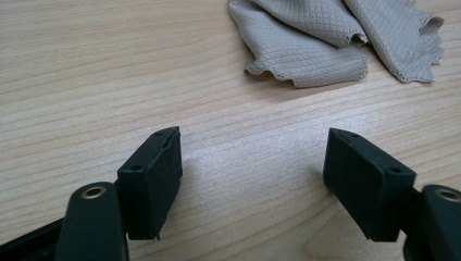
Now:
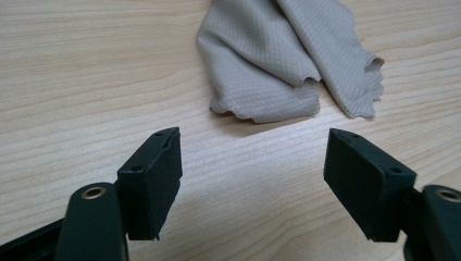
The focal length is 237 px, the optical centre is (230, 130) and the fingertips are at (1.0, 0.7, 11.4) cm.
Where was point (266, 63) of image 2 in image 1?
[307, 23]
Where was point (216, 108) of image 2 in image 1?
[252, 69]
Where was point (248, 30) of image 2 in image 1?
out of view
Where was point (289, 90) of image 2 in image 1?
[333, 51]
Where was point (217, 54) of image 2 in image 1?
[251, 16]
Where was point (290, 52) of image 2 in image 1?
[334, 9]
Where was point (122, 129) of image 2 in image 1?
[151, 94]
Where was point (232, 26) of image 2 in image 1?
out of view
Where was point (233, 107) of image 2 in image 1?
[271, 66]
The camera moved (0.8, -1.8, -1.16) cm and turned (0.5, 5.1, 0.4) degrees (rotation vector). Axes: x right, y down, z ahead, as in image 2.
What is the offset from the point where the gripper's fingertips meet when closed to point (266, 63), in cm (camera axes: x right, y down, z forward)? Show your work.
In image 1: (307, 23)
Lens distortion: small
Corrected for the turn = (307, 23) rotated by (-0.5, -5.1, -0.4) degrees = (283, 28)
Parallax in y = 28 - 63 = -35 px
Pixels from centre = 28 - 130 = -102 px
Depth = (focal length * move down - pixels from centre * move ahead) / parallax = (237 * (-1.8) - (-102) * (-1.16)) / (-35) = (-426.6 - 118.32) / (-35) = -544.92 / (-35) = 15.6 cm
Right of the camera = (x - centre x) * depth / focal length = (266 - 230) * 15.6 / 237 = 2.4 cm
Down from the camera = (y - centre y) * depth / focal length = (63 - 130) * 15.6 / 237 = -4.4 cm
Offset = (right, down, depth) - fingertips = (2.4, -4.4, 15.6) - (1.0, 0.7, 11.4) = (1.4, -5.1, 4.2) cm
If I closed now, would that point be between the fingertips? no
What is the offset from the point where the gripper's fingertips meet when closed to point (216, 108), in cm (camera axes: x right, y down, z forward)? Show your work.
In image 1: (252, 69)
Lens distortion: small
Corrected for the turn = (252, 69) rotated by (-0.5, -5.1, -0.4) degrees = (230, 71)
Parallax in y = 71 - 108 = -37 px
Pixels from centre = 71 - 130 = -59 px
Depth = (focal length * move down - pixels from centre * move ahead) / parallax = (237 * (-1.8) - (-59) * (-1.16)) / (-37) = (-426.6 - 68.44) / (-37) = -495.04 / (-37) = 13.4 cm
Right of the camera = (x - centre x) * depth / focal length = (216 - 230) * 13.4 / 237 = -0.8 cm
Down from the camera = (y - centre y) * depth / focal length = (108 - 130) * 13.4 / 237 = -1.2 cm
Offset = (right, down, depth) - fingertips = (-0.8, -1.2, 13.4) - (1.0, 0.7, 11.4) = (-1.8, -1.9, 2.0) cm
If I closed now, would that point be between the fingertips? no
